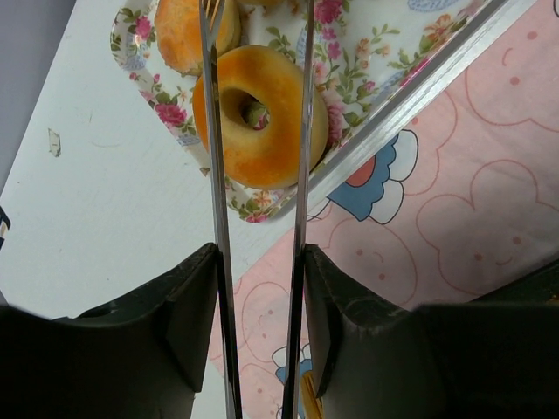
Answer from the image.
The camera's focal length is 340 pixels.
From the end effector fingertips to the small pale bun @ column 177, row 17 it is 17 cm.
